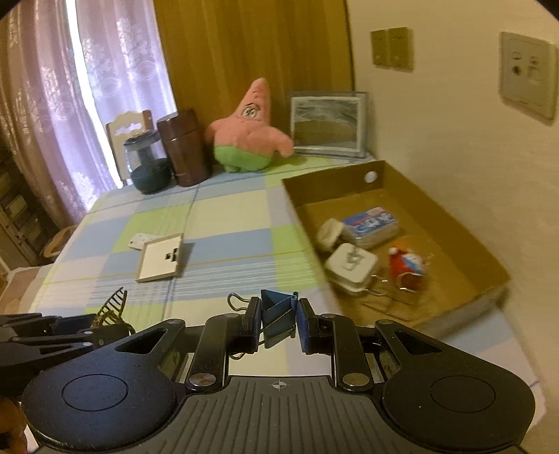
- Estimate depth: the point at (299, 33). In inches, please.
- The camera is 20.6 in from the point at (299, 33).
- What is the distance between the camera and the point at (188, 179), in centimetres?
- I'd say 64.4 cm.
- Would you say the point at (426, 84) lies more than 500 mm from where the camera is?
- No.
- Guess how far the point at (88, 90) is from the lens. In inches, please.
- I'd say 43.4 in.
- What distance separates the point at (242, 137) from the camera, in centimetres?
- 57.4 cm from the camera.
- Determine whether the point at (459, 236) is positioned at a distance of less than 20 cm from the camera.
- No.
